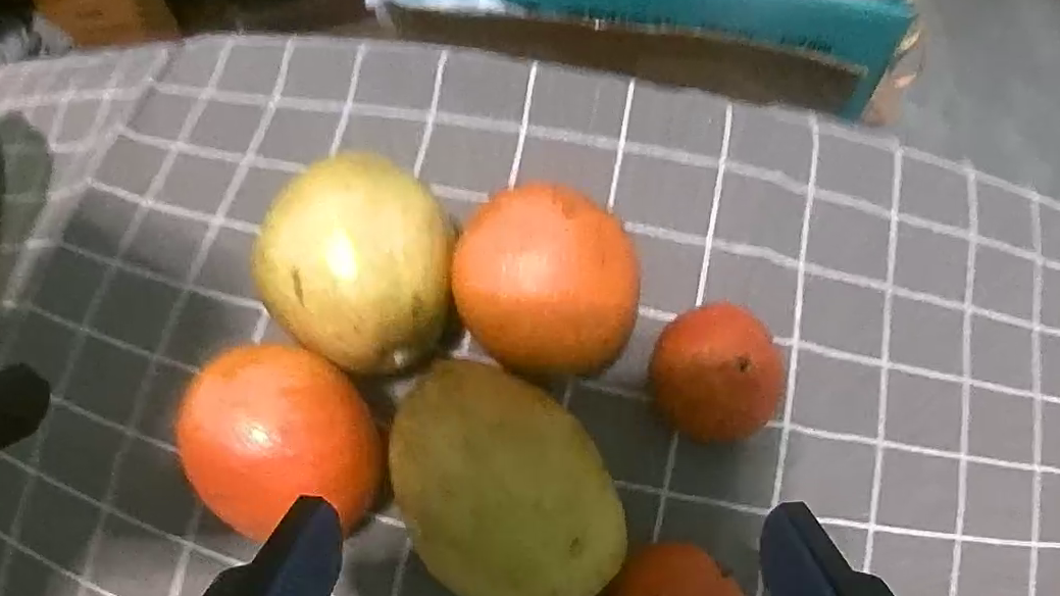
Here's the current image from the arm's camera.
I'd like to know the width of the yellow-green fruit @ (x=503, y=488). In centimeters, please.

7.5 cm

Tell me the distance between the camera and the yellow-green fruit @ (x=503, y=488). In centimeters, please.

15.3 cm

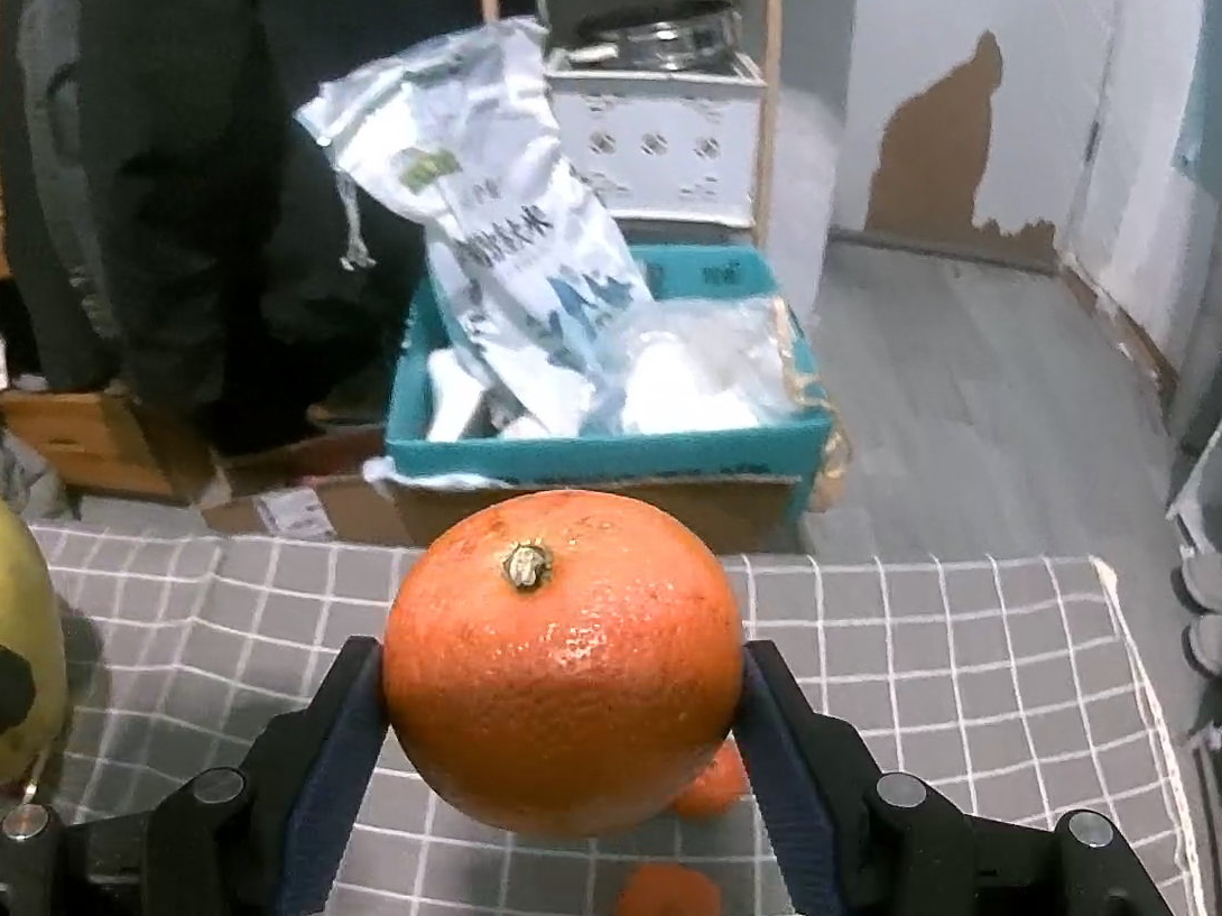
I'd like to know the width of the big orange @ (x=566, y=637). In centimeters, please.

5.5 cm

Tell me the distance between the camera and the big orange @ (x=566, y=637). In centimeters, please.

9.3 cm

